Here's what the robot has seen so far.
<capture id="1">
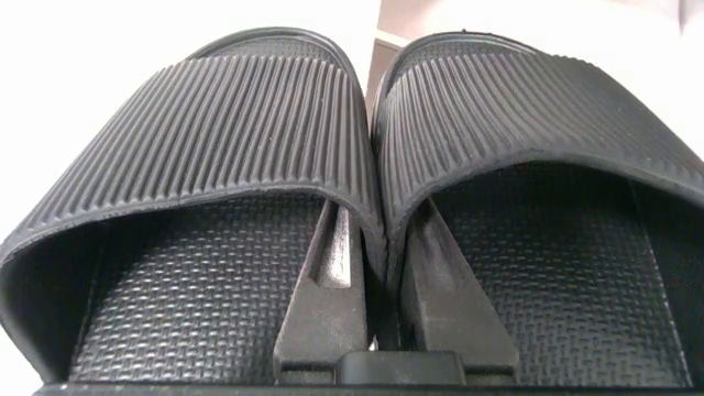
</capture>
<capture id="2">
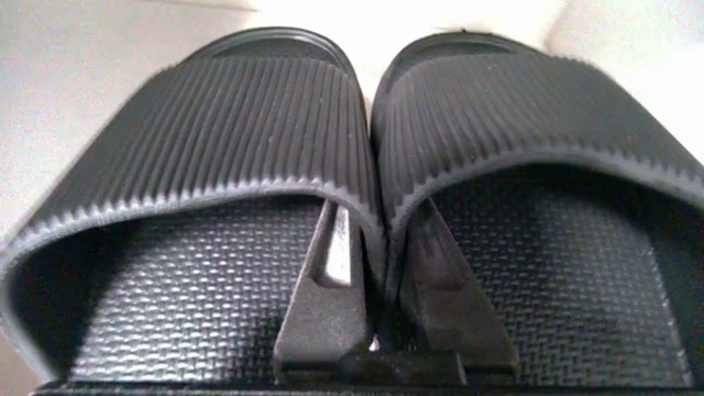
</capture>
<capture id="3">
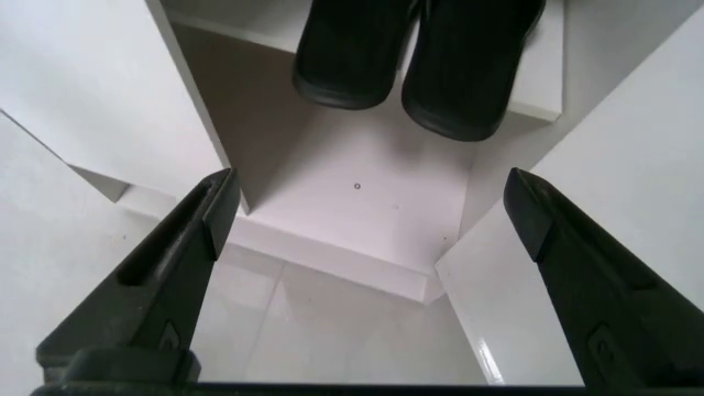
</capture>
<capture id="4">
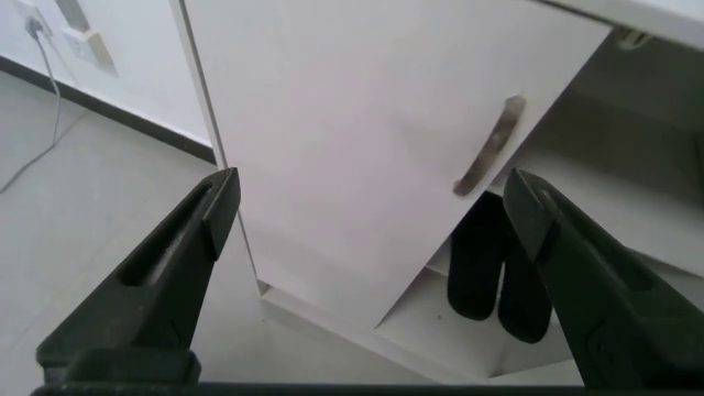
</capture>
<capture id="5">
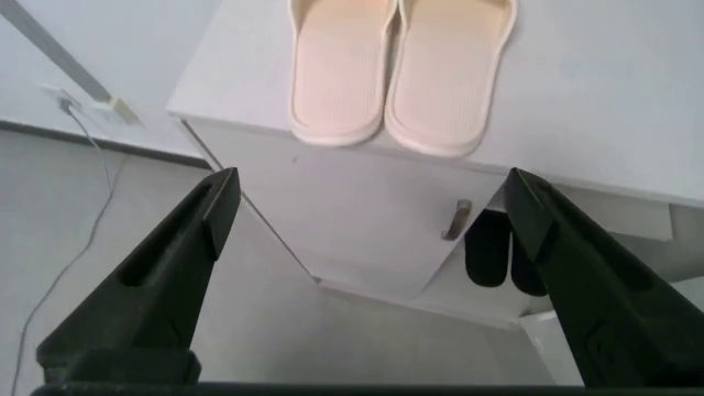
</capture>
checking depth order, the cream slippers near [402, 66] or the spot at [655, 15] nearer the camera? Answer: The cream slippers near [402, 66]
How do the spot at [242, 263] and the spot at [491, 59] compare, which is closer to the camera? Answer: The spot at [491, 59]
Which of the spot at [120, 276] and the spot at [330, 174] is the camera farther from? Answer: The spot at [330, 174]
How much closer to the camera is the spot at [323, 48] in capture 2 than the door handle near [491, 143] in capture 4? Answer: 3.0 inches
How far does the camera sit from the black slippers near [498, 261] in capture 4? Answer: 22.9 inches
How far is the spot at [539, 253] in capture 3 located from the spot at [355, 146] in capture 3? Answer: 16.2 inches
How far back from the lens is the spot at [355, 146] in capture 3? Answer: 19.8 inches
